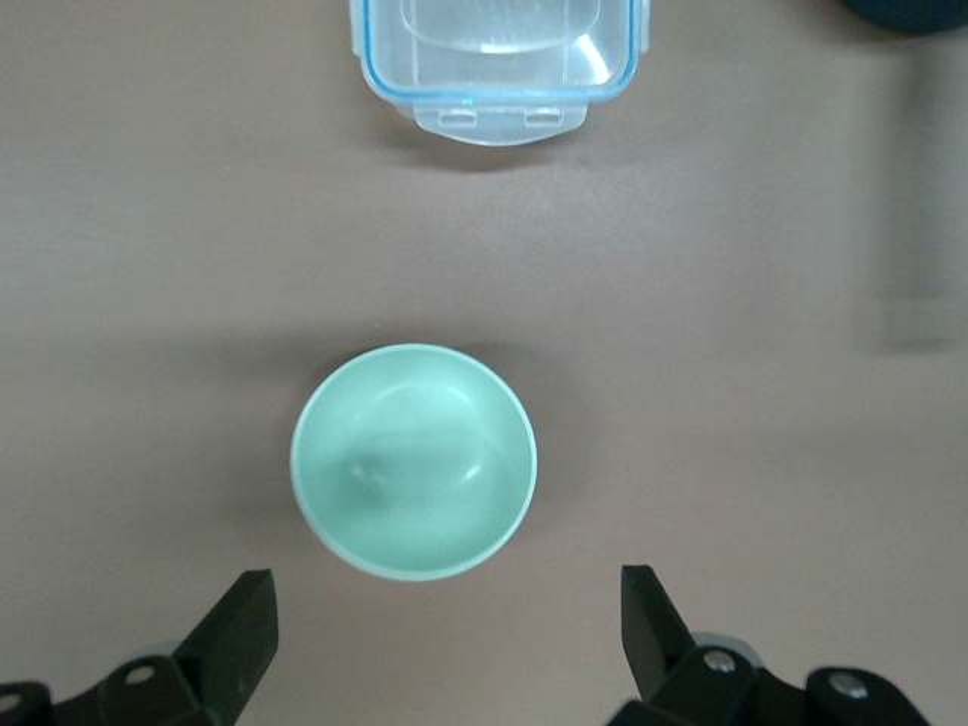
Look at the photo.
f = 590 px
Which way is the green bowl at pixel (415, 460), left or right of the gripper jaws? left
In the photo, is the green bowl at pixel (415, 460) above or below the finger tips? above
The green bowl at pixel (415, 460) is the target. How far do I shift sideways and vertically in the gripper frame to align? left by 3 centimetres, down by 2 centimetres
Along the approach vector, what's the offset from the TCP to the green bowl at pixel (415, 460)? 19 centimetres
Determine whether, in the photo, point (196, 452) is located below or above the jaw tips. above
